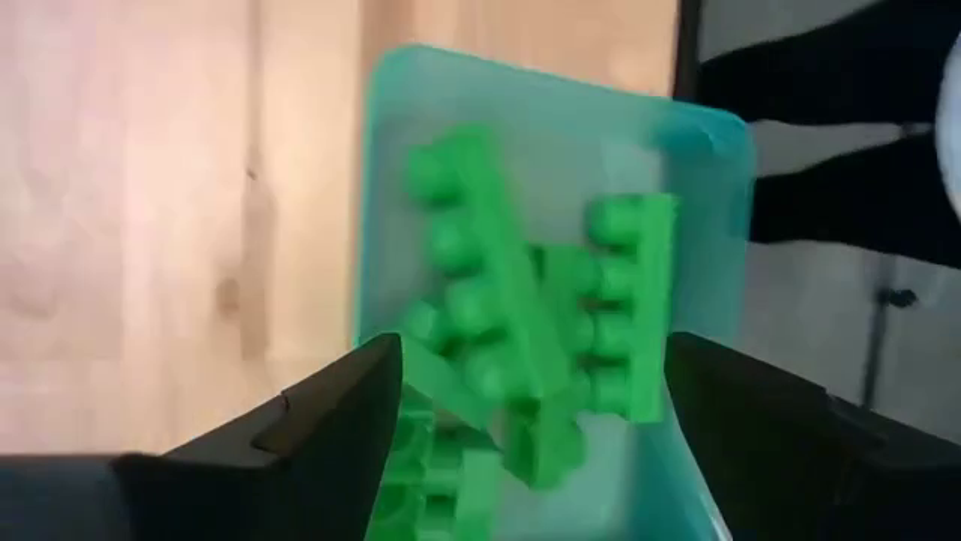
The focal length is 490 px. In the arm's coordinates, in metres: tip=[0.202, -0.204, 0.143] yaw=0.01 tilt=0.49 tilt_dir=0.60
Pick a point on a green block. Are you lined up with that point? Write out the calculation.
Green block: at (518, 365)
Going straight down, the gripper lands at: (386, 291)
Error right in the image ≈ 0.049 m
Error up in the image ≈ -0.031 m
Image right, in the arm's axes = (cos(yaw), sin(yaw)) = (cos(0.01), sin(0.01)) = (1.000, 0.010)
Image up, in the arm's axes = (-sin(yaw), cos(yaw)) = (-0.010, 1.000)
Move = error right × image right + error up × image up = 0.049 × (1.000, 0.010) + (-0.031) × (-0.010, 1.000) = (0.049, -0.031) m
Goal = tip + move = (0.202, -0.204) + (0.049, -0.031) = (0.251, -0.235) m
Distance to move = √(0.049² + (-0.031)²) = 0.058 m
Lined up (within 0.02 m)? 0.058 ≥ 0.02, so no
